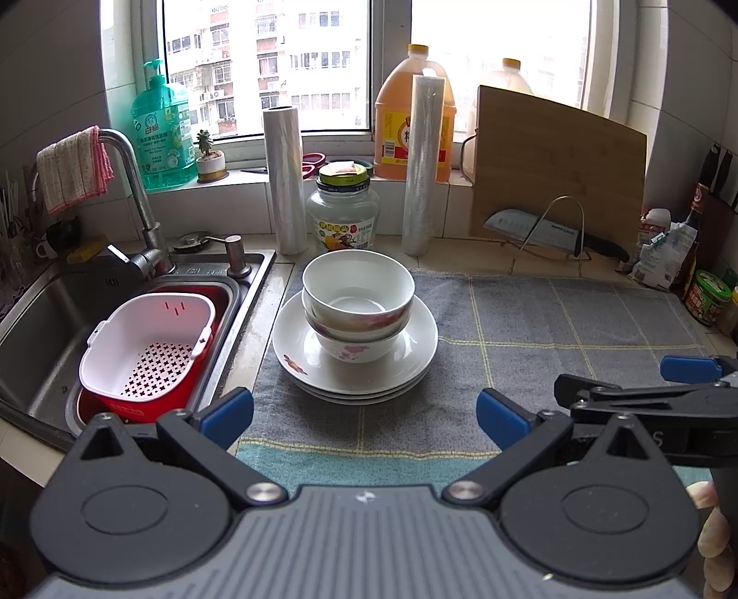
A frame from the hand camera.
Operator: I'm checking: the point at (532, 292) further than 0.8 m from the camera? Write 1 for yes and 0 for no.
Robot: 0
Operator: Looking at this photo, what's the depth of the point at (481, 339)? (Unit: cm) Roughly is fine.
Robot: About 43 cm from the camera.
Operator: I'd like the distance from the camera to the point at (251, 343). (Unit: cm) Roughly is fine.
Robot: Depth: 42 cm.
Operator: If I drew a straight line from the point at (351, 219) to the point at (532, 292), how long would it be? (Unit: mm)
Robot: Best guess: 307 mm.
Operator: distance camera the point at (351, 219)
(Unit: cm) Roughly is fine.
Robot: I'd say 50 cm.
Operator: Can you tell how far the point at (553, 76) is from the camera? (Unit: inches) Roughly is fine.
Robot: Roughly 21 in.
